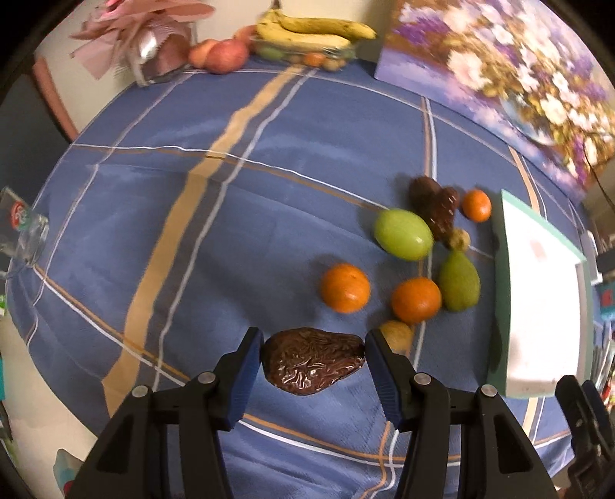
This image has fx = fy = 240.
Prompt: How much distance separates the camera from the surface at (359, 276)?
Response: Roughly 16.2 centimeters from the viewpoint.

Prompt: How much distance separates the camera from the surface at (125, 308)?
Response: Roughly 16.0 centimeters from the viewpoint.

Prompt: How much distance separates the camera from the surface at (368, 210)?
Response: Roughly 20.7 centimeters from the viewpoint.

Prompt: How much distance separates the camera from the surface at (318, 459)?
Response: Roughly 12.9 centimeters from the viewpoint.

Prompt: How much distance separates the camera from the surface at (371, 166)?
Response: Roughly 22.4 centimeters from the viewpoint.

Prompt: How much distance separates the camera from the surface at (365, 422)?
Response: Roughly 14.9 centimeters from the viewpoint.

